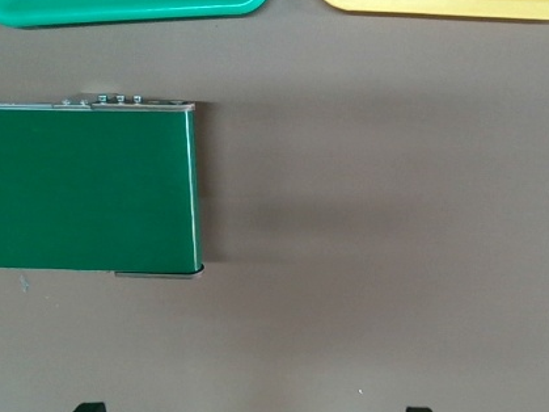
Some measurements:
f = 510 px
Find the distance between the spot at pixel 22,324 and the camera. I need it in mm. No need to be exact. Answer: 596
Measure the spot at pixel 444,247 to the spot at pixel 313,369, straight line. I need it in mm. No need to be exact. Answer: 212
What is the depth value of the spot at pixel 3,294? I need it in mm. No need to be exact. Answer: 582
